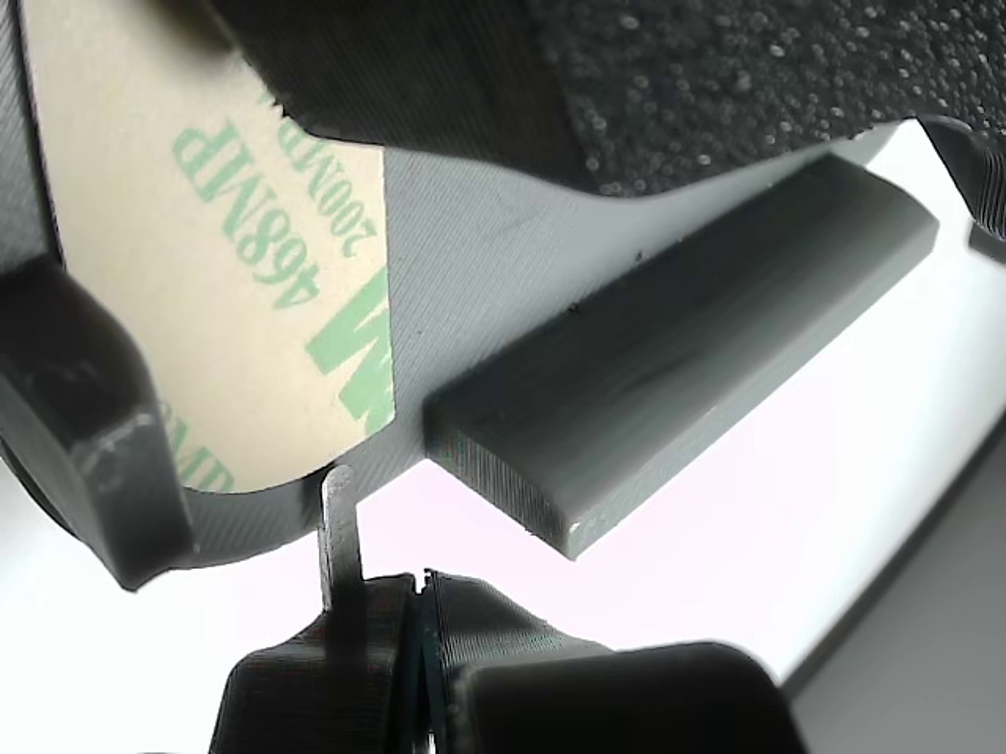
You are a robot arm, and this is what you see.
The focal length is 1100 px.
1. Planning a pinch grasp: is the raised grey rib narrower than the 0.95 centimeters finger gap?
Nope
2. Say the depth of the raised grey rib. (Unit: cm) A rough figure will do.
12
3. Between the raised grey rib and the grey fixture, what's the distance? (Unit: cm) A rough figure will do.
3
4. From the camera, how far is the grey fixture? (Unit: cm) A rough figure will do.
11
